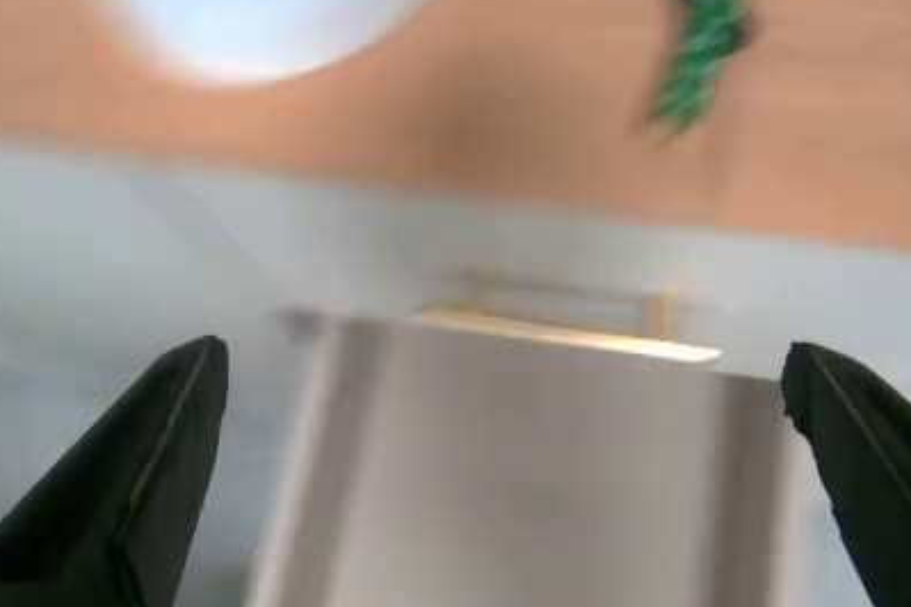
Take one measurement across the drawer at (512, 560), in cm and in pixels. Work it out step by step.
Actual span ≈ 33.8 cm
Edge pixels: (266, 542), (799, 583)
Span in the image = √((799 − 266)² + (583 − 542)²) = 535 px
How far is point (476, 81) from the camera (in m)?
0.28
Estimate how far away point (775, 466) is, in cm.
49.7
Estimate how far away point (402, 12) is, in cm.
27.9
